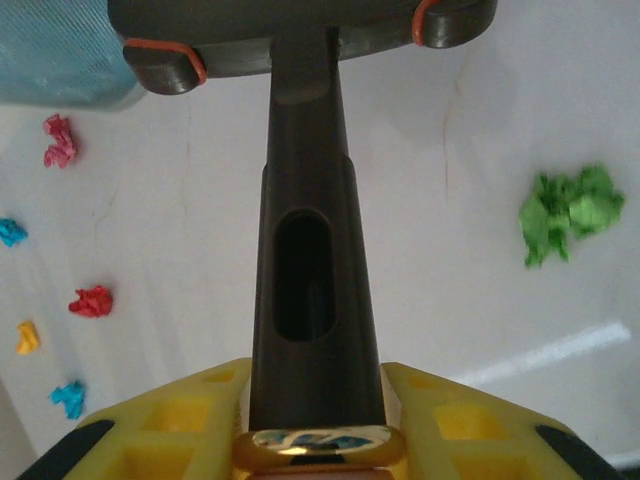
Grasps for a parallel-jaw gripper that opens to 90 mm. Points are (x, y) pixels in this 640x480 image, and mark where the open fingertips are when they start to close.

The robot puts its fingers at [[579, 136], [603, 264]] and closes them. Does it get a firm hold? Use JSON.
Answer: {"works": true}

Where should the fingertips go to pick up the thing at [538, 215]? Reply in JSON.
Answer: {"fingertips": [[512, 263], [628, 165]]}

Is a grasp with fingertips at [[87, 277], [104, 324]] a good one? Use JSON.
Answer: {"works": true}

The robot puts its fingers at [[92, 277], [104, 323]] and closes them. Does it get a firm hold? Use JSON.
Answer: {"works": true}

